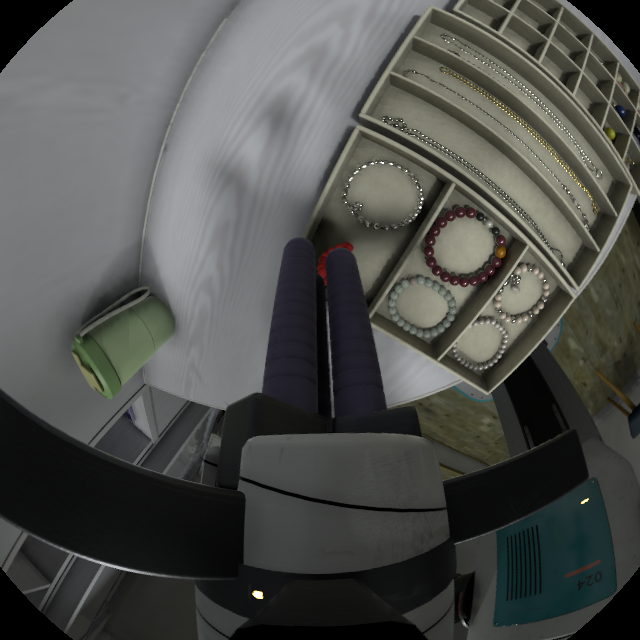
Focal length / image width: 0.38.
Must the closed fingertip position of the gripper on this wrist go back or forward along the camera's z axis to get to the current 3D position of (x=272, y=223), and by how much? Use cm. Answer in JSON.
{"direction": "forward", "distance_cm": 5.0}

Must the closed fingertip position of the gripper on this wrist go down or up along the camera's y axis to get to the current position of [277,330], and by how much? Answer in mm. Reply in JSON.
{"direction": "down", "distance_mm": 38}

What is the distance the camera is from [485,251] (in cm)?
14.7

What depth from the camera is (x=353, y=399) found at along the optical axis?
0.068 m

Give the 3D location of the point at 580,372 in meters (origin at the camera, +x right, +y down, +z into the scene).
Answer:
(1.549, 0.312, 0.823)

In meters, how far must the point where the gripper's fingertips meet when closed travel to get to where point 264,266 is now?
0.086

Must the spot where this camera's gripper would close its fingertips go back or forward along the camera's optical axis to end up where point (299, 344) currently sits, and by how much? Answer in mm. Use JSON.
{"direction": "back", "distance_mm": 63}

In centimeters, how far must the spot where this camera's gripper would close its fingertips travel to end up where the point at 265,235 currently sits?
8.0

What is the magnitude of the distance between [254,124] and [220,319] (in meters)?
0.197

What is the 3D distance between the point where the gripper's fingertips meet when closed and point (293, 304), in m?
0.060

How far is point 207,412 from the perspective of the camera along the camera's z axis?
886 millimetres

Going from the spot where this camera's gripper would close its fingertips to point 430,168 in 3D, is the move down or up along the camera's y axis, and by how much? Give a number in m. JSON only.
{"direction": "up", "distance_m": 0.060}

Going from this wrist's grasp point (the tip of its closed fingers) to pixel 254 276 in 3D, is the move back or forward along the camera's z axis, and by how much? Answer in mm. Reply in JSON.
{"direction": "forward", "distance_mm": 78}

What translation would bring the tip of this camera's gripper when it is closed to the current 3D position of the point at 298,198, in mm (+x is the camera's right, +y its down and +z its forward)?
(-15, -59, 35)

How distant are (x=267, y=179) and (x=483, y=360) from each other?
0.805ft

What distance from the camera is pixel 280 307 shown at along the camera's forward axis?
0.281 feet

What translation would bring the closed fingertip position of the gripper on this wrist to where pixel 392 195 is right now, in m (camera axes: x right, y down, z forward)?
(0.052, -0.052, 0.013)

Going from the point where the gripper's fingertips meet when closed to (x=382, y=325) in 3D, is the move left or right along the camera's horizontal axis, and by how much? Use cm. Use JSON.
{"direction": "right", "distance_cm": 5.0}

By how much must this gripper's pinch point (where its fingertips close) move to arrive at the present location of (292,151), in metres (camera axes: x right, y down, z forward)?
(-0.019, -0.093, 0.017)

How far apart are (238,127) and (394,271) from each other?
0.175m
